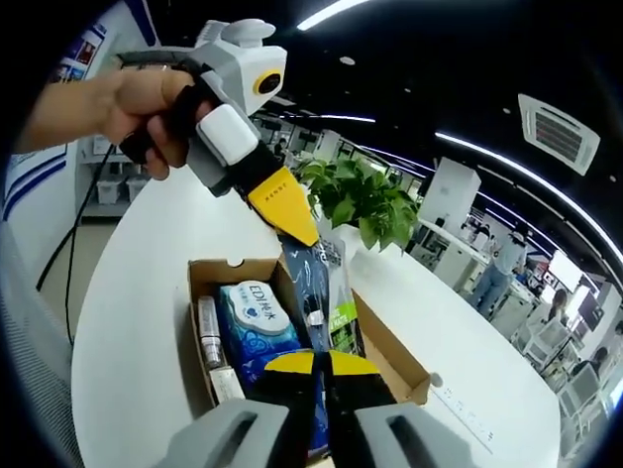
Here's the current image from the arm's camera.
I need to know which of point <394, 383> and point <171, 191> is farther from the camera. Tell me briefly.
=> Between point <394, 383> and point <171, 191>, the object deeper in the scene is point <171, 191>.
Distance of point <171, 191> relative to point <203, 319>? (in centimetres) Tell me briefly.
=> The direct distance between point <203, 319> and point <171, 191> works out to 68.9 centimetres.
Tell me which of point <203, 319> and point <266, 112> is more distant from the lens. Tell me briefly.
=> Comparing how far point <203, 319> and point <266, 112> are from the camera, the farther is point <266, 112>.
how far point <482, 301> from point <177, 261>
(in centimetres) Tell me briefly.
=> The direct distance between point <482, 301> and point <177, 261> works out to 291.4 centimetres.
Determine the distance from point <266, 112> to point <274, 111>. (in centimetres) Tell me briefly.
=> The direct distance between point <266, 112> and point <274, 111> works out to 25.0 centimetres.
In this image, which is closer: point <482, 301> or point <177, 261>? Tell me briefly.
=> Between point <482, 301> and point <177, 261>, the lens is nearest to point <177, 261>.
If I'm looking through this camera, how far away is point <274, 111>? (in centimetres) Tell me briefly.
=> From the lens, point <274, 111> is about 569.9 centimetres away.
